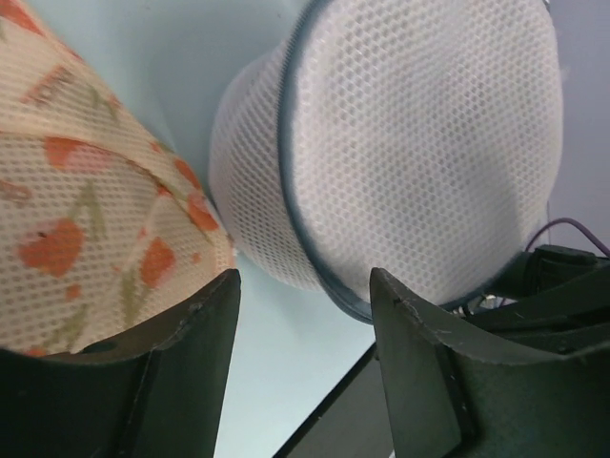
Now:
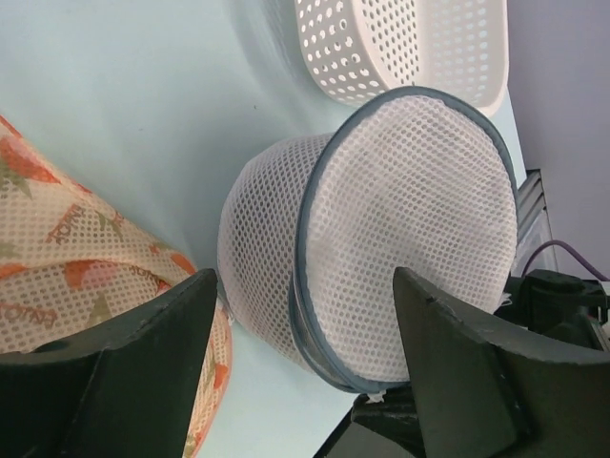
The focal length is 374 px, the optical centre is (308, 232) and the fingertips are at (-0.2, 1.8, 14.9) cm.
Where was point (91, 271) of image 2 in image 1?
[78, 153]
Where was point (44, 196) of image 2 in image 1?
[22, 44]
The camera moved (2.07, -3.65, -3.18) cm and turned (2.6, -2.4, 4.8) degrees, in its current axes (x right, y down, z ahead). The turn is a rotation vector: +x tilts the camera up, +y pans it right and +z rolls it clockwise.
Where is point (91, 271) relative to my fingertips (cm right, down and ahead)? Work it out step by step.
In image 1: (78, 153)
Lens distortion: small
With the camera's turn undone = (78, 153) rotated by (-2.6, 2.4, -4.8) degrees = (96, 190)
Disparity in y = 190 - 271 = -81 px
Pixels from centre = 190 - 232 = -42 px
Depth = (focal length * move down - pixels from centre * move ahead) / disparity = (374 * (-3.65) - (-42) * (-3.18)) / (-81) = (-1365.1 - 133.56) / (-81) = -1498.66 / (-81) = 18.5 cm
Right of the camera ≈ -10.9 cm
Down from the camera ≈ 2.0 cm
Offset = (right, down, depth) - fingertips = (-10.9, 2.0, 18.5) - (-0.2, 1.8, 14.9) = (-10.7, 0.2, 3.6) cm
If I closed now, would that point be between the fingertips? no
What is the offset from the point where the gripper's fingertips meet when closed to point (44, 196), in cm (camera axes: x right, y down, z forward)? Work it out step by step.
In image 1: (22, 44)
Lens distortion: small
With the camera's turn undone = (22, 44) rotated by (-2.6, 2.4, -4.8) degrees = (38, 93)
Disparity in y = 93 - 196 = -103 px
Pixels from centre = 93 - 232 = -139 px
Depth = (focal length * move down - pixels from centre * move ahead) / disparity = (374 * (-3.65) - (-139) * (-3.18)) / (-103) = (-1365.1 - 442.02) / (-103) = -1807.12 / (-103) = 17.5 cm
Right of the camera ≈ -12.5 cm
Down from the camera ≈ -1.7 cm
Offset = (right, down, depth) - fingertips = (-12.5, -1.7, 17.5) - (-0.2, 1.8, 14.9) = (-12.3, -3.5, 2.6) cm
If I closed now, would that point be between the fingertips? no
